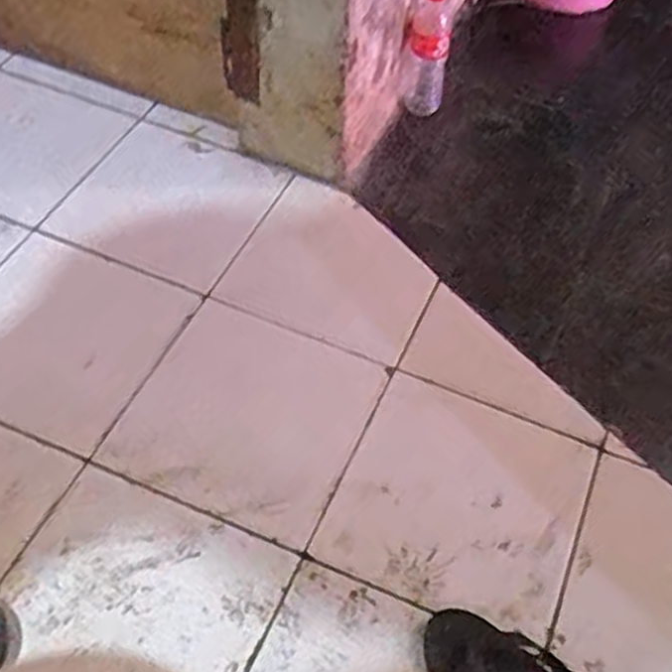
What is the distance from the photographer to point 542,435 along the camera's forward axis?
1.042 m

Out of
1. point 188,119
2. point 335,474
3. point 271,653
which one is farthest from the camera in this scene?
point 188,119

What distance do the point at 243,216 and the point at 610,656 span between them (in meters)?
0.838

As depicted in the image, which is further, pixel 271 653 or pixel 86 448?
pixel 86 448

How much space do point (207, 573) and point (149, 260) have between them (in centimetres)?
52.7

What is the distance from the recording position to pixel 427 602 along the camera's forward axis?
0.902 meters

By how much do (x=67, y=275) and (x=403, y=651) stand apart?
73.8 centimetres

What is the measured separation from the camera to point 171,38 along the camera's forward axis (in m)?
1.408

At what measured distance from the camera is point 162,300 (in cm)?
120.3

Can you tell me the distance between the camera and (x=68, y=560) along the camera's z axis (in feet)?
3.091

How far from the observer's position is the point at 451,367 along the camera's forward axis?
43.44 inches

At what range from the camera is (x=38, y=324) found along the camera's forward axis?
3.818 feet

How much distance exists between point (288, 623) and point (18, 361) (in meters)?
0.530

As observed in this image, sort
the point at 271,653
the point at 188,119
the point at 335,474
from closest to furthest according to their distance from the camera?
the point at 271,653 < the point at 335,474 < the point at 188,119

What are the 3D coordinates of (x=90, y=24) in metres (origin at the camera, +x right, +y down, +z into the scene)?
(-0.444, -0.565, 1.478)

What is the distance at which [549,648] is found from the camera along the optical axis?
0.872 meters

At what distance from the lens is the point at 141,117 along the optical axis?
144.8 centimetres

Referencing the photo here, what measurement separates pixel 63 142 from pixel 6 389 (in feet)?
1.904

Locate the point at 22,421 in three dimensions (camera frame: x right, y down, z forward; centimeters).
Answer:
(-40.7, 11.1, 105.0)

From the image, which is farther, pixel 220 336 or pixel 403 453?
pixel 220 336

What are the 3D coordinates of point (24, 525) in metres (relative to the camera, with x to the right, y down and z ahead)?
(-0.374, 0.228, 0.966)

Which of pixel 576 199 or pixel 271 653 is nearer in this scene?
pixel 271 653

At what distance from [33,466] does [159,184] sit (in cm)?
55.9
